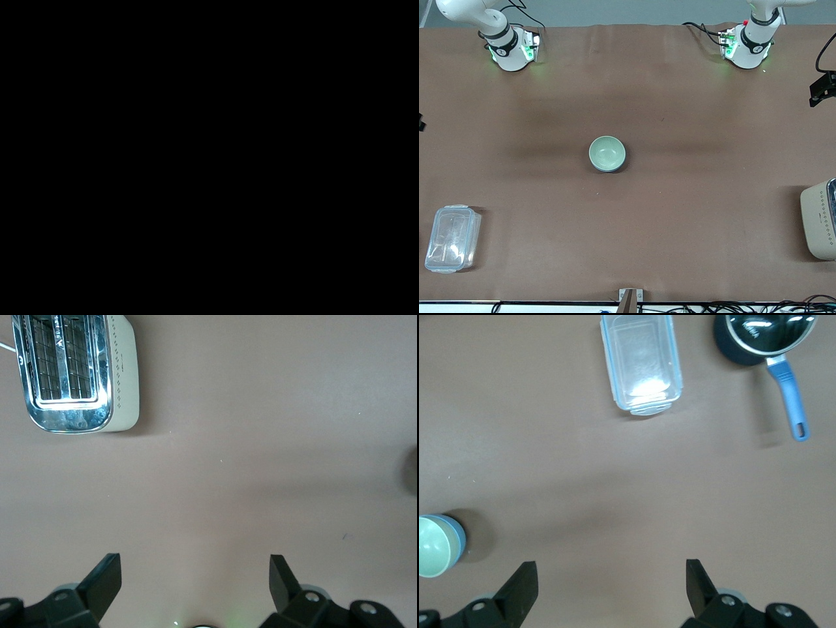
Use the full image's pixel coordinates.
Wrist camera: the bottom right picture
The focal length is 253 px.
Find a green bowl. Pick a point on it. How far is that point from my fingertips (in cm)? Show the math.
Where the fingertips would meet: pixel (612, 564), depth ≈ 16.4 cm
Green bowl: pixel (430, 546), depth ≈ 56.6 cm
Ahead = object depth − fingertip depth = 56.6 − 16.4 = 40.2 cm
Right of the fingertips ≈ -43.8 cm
Down from the fingertips ≈ 10.7 cm
Total distance = √(ahead² + right² + down²) = √(40.2² + (-43.8)² + 10.7²) = 60.4 cm
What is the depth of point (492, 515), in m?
0.601
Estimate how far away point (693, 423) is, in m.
0.569
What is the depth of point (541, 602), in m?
0.623
